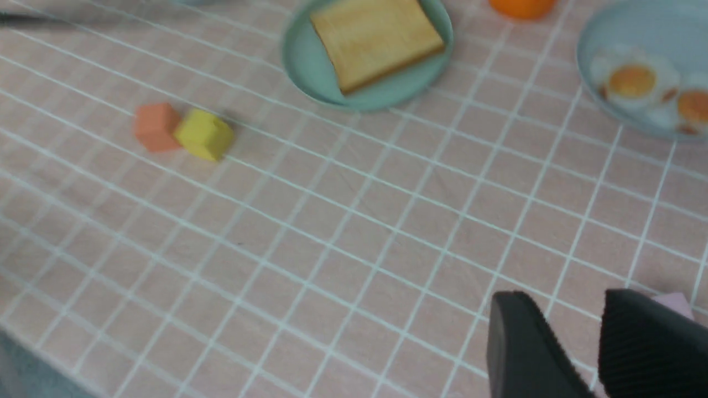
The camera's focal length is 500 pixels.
Q: Should a planner that only sees the left half of the picture be able to grasp the yellow block @ (202, 134)?
A: yes
Q: A lid slides in horizontally and hides the yellow block @ (202, 134) only after hiding the fried egg @ (635, 78). From which side of the image does it enter: left or right?
A: right
Q: To slide the fried egg @ (635, 78) away from the orange block @ (156, 115), which way should I push it, right or left, from the camera's view?
A: right
